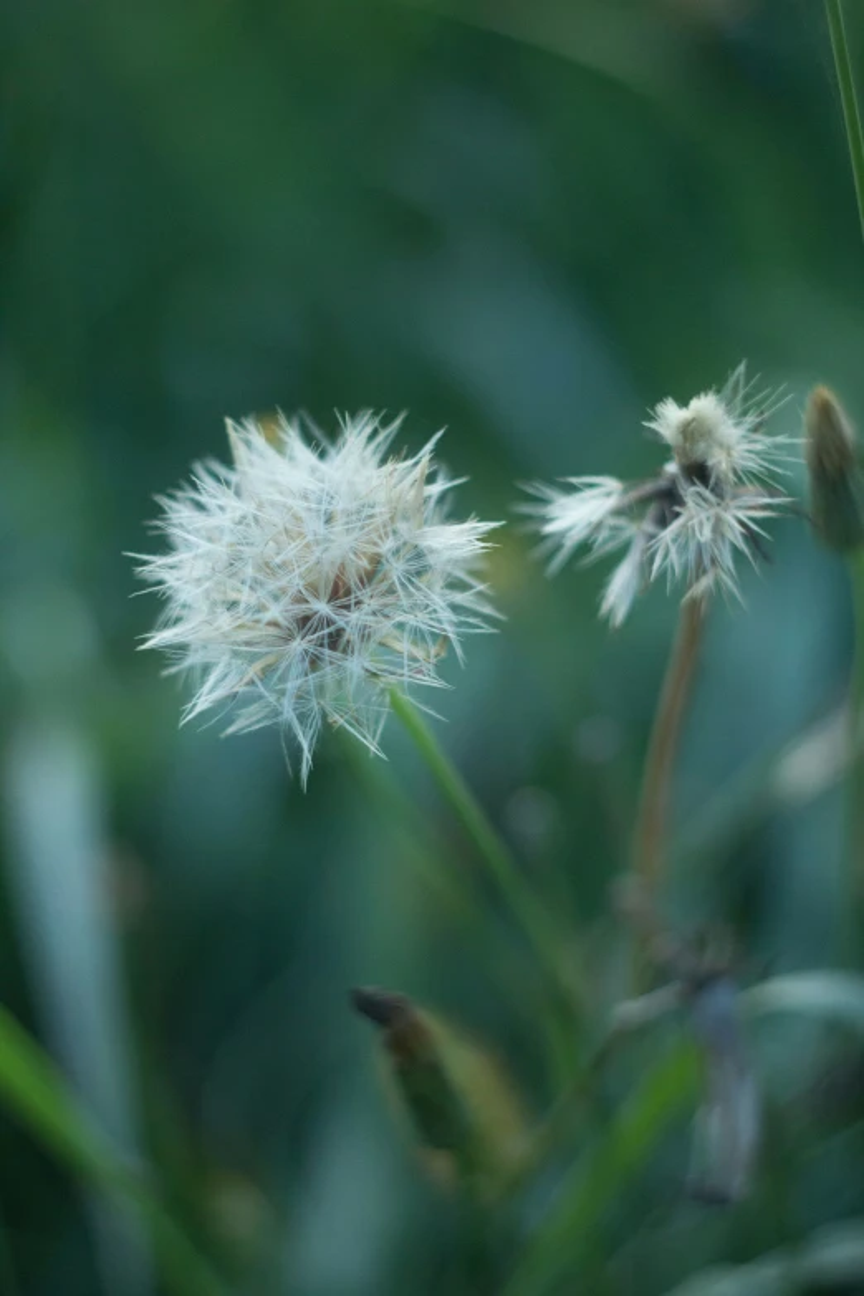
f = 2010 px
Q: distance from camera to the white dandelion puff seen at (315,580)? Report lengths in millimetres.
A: 174 mm
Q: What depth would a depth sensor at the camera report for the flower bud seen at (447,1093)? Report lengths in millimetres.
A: 185 mm
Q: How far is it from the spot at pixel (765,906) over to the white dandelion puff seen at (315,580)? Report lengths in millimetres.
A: 110 mm
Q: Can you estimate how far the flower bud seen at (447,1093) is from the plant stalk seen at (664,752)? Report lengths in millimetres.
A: 40 mm
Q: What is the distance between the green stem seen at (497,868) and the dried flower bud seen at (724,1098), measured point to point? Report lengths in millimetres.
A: 31 mm
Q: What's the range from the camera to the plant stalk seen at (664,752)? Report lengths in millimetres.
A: 199 mm
